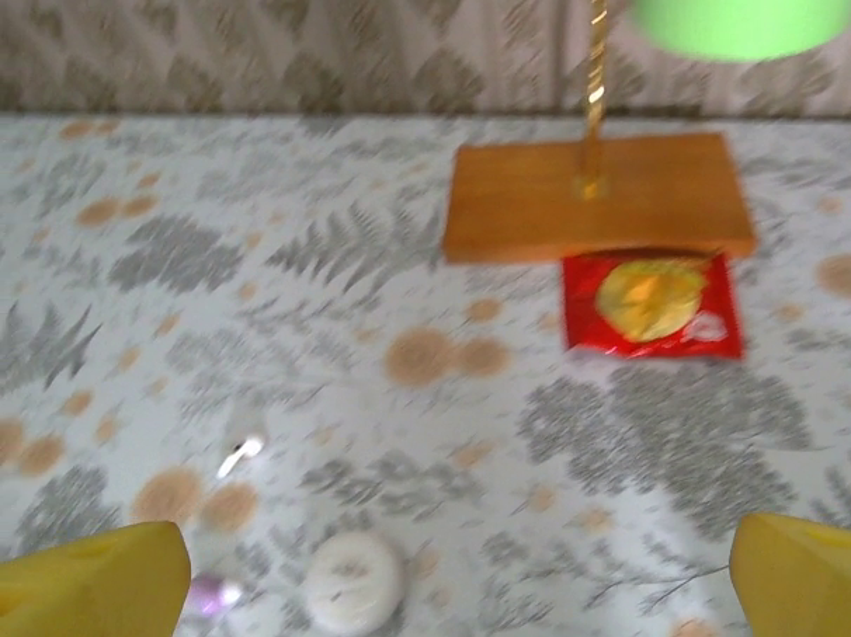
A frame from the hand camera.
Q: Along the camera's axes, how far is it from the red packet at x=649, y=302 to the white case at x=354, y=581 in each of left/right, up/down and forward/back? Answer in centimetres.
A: left: 16.8 centimetres / down: 14.0 centimetres / back: 7.1 centimetres
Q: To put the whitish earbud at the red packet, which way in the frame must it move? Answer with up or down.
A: up
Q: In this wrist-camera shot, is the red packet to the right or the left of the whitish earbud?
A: right
